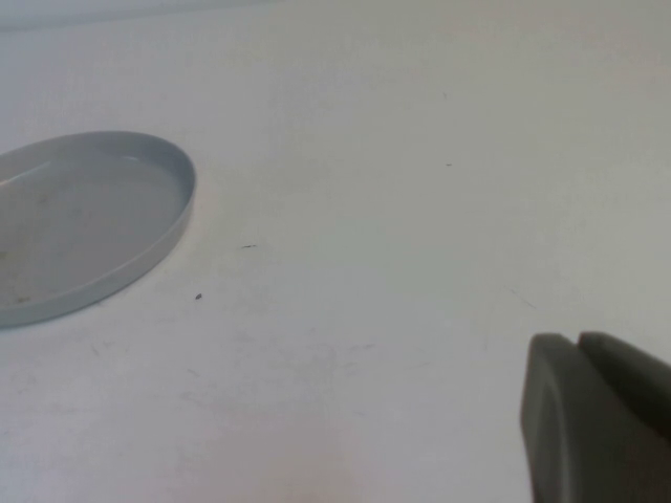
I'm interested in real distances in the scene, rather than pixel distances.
<question>How distant is the spot at pixel [66, 292] from the spot at pixel [645, 188]?</question>
<answer>roughly 0.335m</answer>
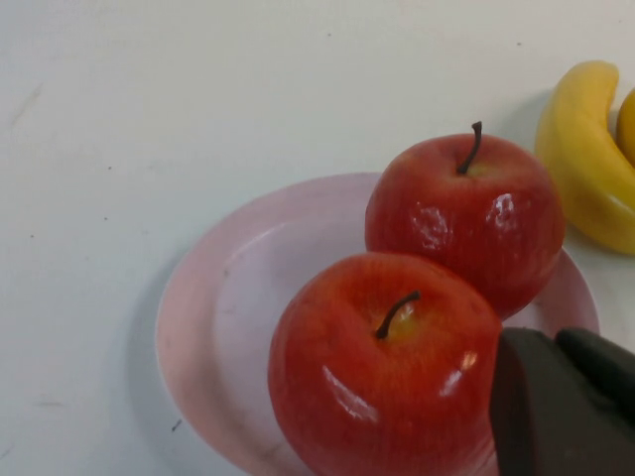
<question>How distant is the spot at pixel [71, 30] from the spot at pixel [332, 364]?</question>
<answer>roughly 0.502m</answer>
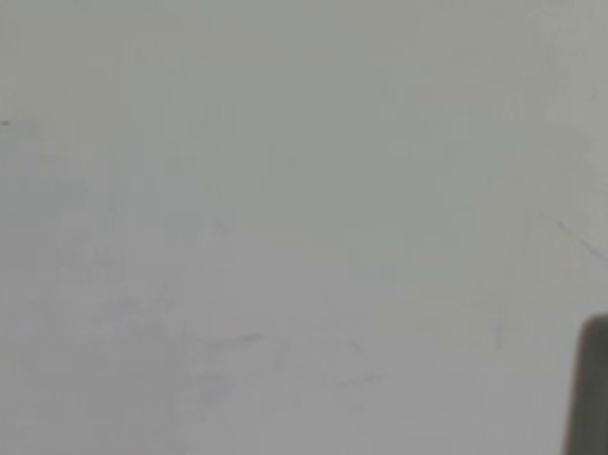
<question>How distant is the spot at pixel [328, 126] from the spot at pixel [330, 308]?</question>
<answer>roughly 0.065m</answer>
